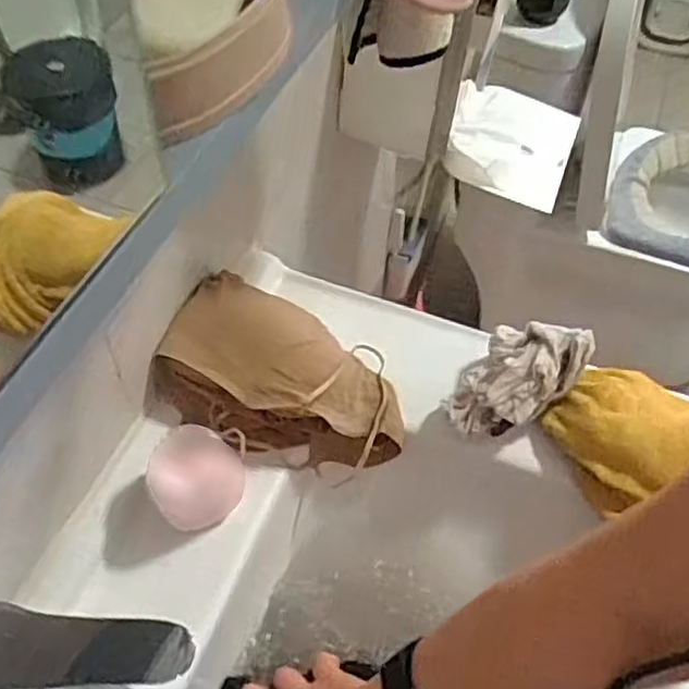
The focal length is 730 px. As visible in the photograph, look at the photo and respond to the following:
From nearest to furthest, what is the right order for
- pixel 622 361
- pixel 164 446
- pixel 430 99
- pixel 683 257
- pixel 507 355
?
1. pixel 164 446
2. pixel 507 355
3. pixel 430 99
4. pixel 683 257
5. pixel 622 361

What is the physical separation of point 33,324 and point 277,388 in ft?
0.78

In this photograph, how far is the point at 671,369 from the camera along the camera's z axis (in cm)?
150.9

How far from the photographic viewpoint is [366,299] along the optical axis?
26.31 inches

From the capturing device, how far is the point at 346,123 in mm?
807

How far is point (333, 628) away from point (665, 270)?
0.98 metres

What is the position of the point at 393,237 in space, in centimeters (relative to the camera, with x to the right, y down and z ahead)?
(8.5, -18.5, 127.0)

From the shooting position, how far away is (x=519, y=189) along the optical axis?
81.0 cm

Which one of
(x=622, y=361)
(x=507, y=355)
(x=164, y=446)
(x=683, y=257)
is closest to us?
(x=164, y=446)

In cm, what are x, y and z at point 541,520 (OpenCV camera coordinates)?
(15.8, 14.1, 58.6)

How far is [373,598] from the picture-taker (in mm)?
599

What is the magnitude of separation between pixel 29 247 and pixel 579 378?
47.8 centimetres

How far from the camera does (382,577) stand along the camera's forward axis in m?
0.61

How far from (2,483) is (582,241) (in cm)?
105.7

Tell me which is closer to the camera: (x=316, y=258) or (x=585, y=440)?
(x=585, y=440)

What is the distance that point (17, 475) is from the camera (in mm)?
510

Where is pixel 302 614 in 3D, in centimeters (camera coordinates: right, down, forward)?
(-3.4, 21.6, 58.8)

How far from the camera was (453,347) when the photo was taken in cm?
65.7

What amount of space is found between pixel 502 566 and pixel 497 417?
133mm

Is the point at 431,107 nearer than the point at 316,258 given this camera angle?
Yes

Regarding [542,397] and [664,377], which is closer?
[542,397]

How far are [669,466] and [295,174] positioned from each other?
0.68 m

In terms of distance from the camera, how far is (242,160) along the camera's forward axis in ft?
3.35
